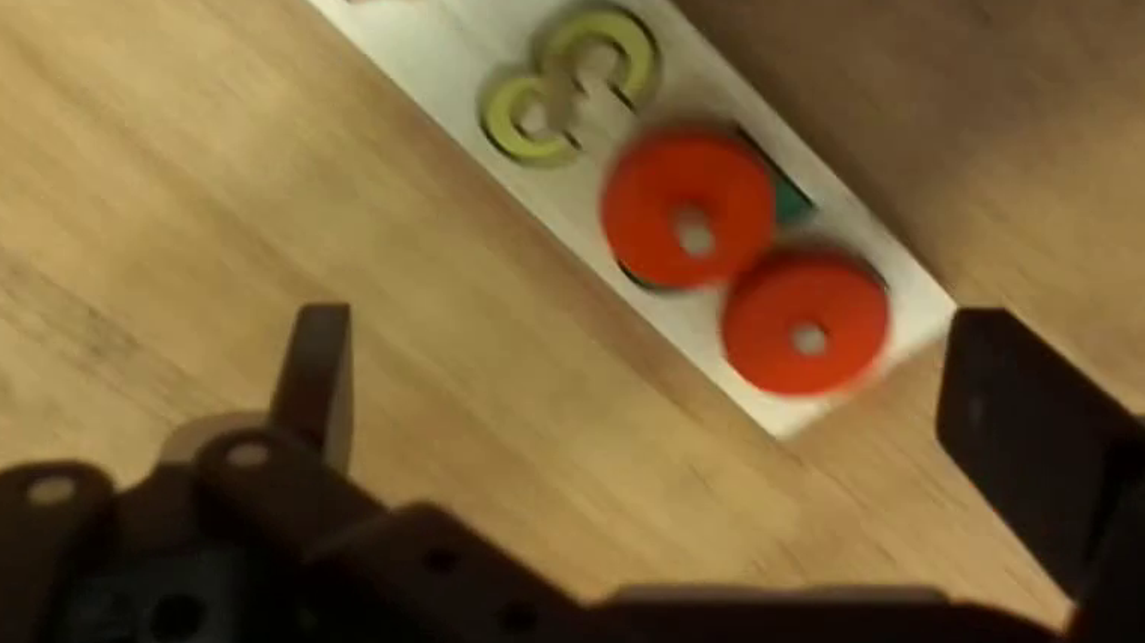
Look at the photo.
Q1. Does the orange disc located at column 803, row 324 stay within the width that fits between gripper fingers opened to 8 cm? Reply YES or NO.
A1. YES.

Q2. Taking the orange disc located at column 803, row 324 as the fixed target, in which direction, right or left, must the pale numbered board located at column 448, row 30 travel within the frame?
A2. Right.

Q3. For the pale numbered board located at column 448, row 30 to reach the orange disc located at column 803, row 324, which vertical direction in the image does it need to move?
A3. Down.

